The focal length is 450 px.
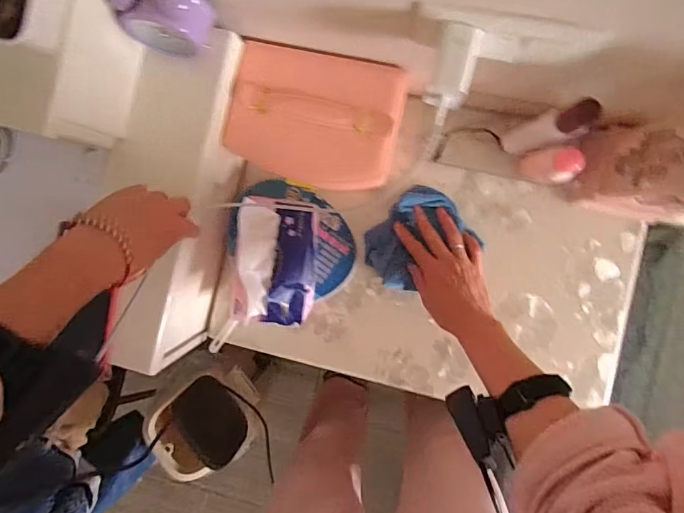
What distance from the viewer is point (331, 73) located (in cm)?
50.0

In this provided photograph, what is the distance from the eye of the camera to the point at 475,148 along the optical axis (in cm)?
58.5

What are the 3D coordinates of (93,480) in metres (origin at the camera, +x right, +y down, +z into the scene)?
(-0.432, 0.382, 0.813)

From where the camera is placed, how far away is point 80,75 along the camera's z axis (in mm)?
409

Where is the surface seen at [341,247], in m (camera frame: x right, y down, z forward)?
(-0.002, -0.016, 0.623)

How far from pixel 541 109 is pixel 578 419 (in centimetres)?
34.7

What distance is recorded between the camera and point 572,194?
0.578 m

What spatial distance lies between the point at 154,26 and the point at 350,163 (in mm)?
257

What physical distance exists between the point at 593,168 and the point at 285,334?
1.492 feet

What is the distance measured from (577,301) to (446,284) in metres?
0.190

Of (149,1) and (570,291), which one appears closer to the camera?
(149,1)

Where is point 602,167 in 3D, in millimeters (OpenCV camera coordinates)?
(314, -110, 539)

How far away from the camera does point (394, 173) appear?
614 millimetres

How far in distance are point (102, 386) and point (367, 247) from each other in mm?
572

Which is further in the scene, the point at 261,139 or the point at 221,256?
the point at 221,256

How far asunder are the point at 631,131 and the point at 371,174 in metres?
0.301

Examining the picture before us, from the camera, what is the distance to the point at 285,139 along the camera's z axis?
530 mm

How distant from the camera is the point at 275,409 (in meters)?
1.248

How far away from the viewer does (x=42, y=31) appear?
35.1cm

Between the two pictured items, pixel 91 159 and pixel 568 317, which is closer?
pixel 91 159

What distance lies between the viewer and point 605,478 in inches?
14.34

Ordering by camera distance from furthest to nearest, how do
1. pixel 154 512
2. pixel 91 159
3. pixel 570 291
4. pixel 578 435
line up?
pixel 154 512, pixel 570 291, pixel 91 159, pixel 578 435

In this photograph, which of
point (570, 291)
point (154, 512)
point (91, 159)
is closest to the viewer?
point (91, 159)
